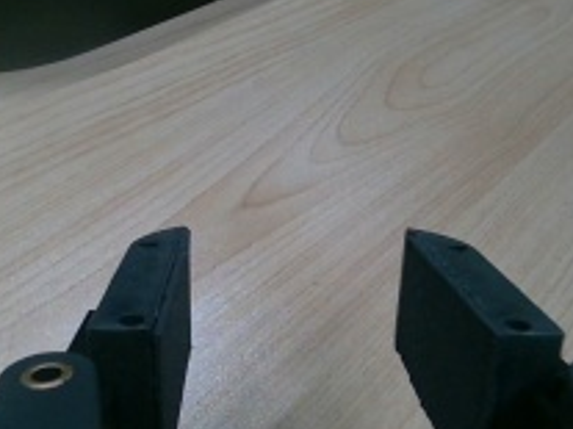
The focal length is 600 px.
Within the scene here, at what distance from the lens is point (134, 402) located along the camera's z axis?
73mm

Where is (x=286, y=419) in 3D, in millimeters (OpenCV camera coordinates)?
(0, 46, 134)

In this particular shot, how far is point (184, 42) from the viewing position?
23.1cm

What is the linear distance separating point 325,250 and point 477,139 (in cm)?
8.0

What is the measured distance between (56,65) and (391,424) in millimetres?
164

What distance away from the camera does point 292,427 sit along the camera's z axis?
133mm

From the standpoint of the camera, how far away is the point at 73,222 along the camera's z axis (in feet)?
0.535

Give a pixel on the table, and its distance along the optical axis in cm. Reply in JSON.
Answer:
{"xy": [485, 78], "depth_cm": 24.5}

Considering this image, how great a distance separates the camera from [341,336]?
5.98 inches

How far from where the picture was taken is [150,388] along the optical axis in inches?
2.88

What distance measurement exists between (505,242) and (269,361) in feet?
0.276

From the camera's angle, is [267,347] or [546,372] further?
[267,347]

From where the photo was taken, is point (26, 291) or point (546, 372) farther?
point (26, 291)

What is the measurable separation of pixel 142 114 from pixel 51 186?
0.140 ft

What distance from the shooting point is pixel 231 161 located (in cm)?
18.9

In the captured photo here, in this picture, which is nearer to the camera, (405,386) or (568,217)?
(405,386)

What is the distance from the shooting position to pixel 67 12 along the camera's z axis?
204 mm

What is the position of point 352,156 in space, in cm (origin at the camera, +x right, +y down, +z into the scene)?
(2.1, -1.9, 20.0)
